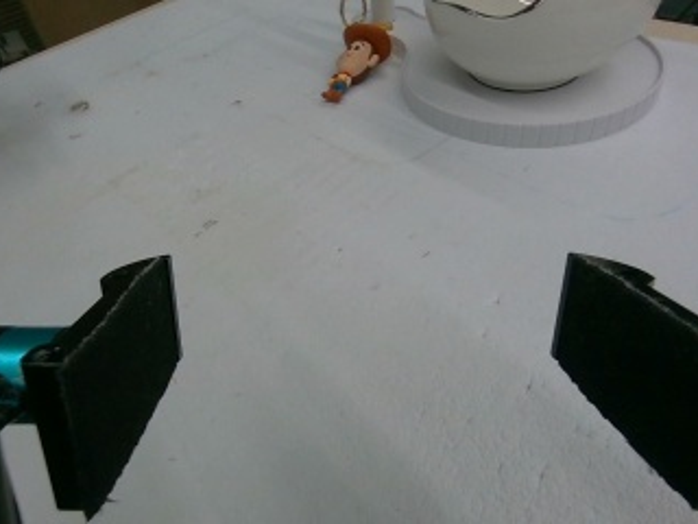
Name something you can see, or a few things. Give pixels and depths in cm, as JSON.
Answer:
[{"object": "bowl", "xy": [542, 38], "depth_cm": 25.9}, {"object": "doll", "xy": [356, 60], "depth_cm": 35.6}]

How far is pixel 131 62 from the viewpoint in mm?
463

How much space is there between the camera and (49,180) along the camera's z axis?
33.0 cm

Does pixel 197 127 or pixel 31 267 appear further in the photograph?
pixel 197 127

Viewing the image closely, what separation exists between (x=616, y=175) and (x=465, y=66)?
0.11 metres

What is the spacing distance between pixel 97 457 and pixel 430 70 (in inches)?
13.21

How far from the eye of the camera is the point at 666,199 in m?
0.25

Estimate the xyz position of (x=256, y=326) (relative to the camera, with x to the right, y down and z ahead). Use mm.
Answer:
(-43, 30, 217)

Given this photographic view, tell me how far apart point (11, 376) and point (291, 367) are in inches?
5.57

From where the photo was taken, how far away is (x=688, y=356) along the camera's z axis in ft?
0.23

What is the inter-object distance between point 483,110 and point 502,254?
0.370 ft

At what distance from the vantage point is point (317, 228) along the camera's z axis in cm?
25.9

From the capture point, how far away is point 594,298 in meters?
0.09

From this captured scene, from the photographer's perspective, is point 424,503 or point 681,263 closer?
point 424,503

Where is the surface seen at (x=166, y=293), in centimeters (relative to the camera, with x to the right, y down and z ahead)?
(-3.7, 0.6, 9.4)

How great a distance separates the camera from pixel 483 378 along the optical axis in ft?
0.62

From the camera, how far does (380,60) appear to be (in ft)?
1.24

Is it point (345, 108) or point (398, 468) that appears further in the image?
point (345, 108)
